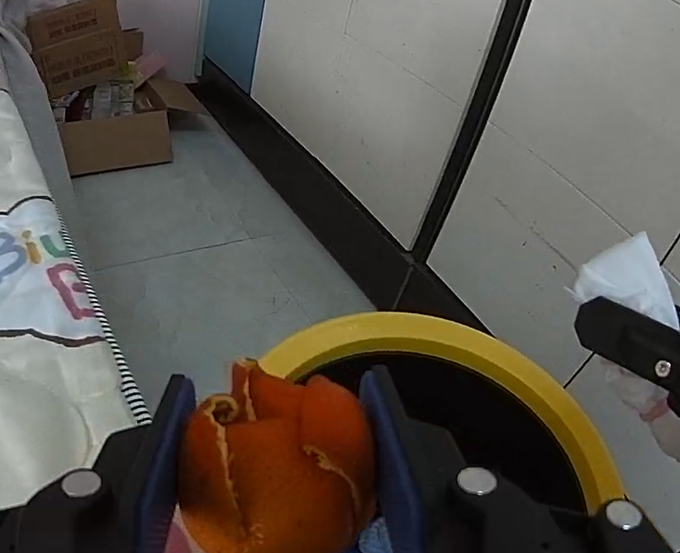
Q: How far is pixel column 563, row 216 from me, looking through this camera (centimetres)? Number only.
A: 71.9
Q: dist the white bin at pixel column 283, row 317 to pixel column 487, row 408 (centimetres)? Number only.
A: not in the image
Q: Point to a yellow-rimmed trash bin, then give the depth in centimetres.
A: column 483, row 340, 36.2 centimetres
